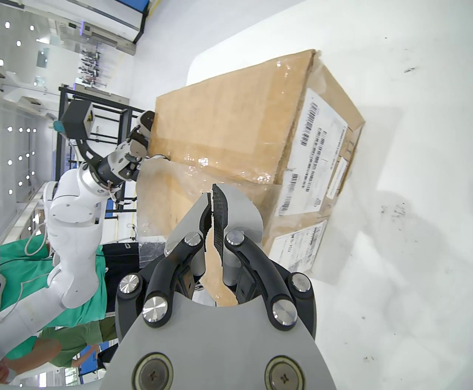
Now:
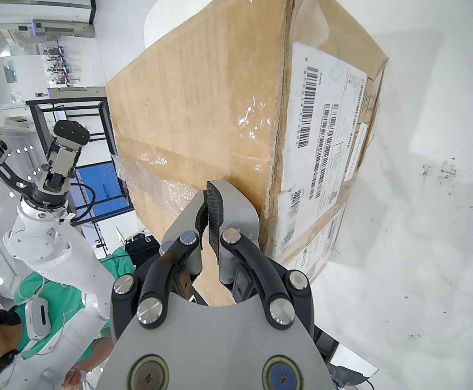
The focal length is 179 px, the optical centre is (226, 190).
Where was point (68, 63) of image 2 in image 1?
[100, 68]
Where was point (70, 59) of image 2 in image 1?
[103, 66]
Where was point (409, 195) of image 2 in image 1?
[372, 225]
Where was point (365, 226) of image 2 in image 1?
[337, 249]
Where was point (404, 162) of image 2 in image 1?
[370, 200]
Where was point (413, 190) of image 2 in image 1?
[375, 222]
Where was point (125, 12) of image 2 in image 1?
[168, 44]
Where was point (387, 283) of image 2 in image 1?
[350, 302]
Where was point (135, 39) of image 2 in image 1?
[170, 68]
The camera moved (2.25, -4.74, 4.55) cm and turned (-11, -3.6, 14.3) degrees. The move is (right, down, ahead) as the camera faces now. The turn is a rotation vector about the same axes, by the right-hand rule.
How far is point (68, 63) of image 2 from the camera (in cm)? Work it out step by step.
Same point in image 1: (100, 68)
Lens distortion: too large to triangulate
Depth ≈ 353.1 cm
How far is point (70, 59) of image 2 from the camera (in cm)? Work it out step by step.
Same point in image 1: (103, 66)
Lens distortion: too large to triangulate
Depth ≈ 350.8 cm
